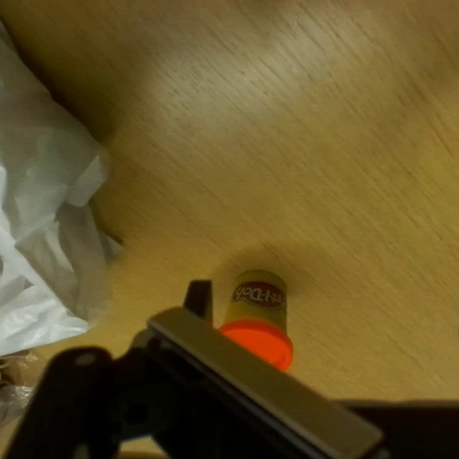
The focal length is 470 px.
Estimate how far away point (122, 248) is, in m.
0.319
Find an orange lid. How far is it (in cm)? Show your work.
Pixel: (252, 333)
Edge pixels: (234, 321), (292, 357)
Apparent size = √((292 - 234)² + (357 - 321)²) = 68 px
True size ≈ 4.3 cm
Distance = focal length · true size / apparent size = 470 · 4.3 / 68 = 29.7 cm
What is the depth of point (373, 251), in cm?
29.3
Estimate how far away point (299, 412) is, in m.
0.081
